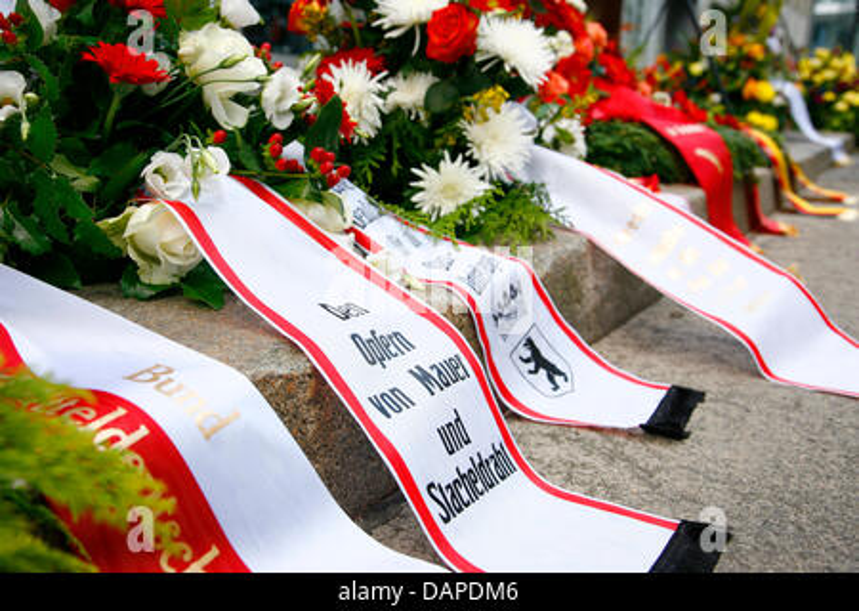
The white rose @ (222, 71): how wide? Use a full sentence.
The width of the white rose @ (222, 71) is 0.07 meters.
the depth at the red carnation @ (125, 63)? Use a full sentence.
The distance from the camera to the red carnation @ (125, 63) is 1.15 meters.
Give an estimate of the distance between the red carnation @ (125, 63) and the white rose @ (222, 71). Use a full sentence.
Going straight from the red carnation @ (125, 63) to the white rose @ (222, 71) covers 0.13 meters.
Depth of the white rose @ (222, 71) from the viewer? Use a full sentence.
The white rose @ (222, 71) sits 1.25 meters from the camera.
Sanity check: how long is the red carnation @ (125, 63) really? Use a full sentence.
The longest visible dimension of the red carnation @ (125, 63) is 0.08 meters.
How long is the white chrysanthemum @ (359, 94) at its longest point? Use a full sentence.
Based on the photo, the length of the white chrysanthemum @ (359, 94) is estimated at 0.09 meters.
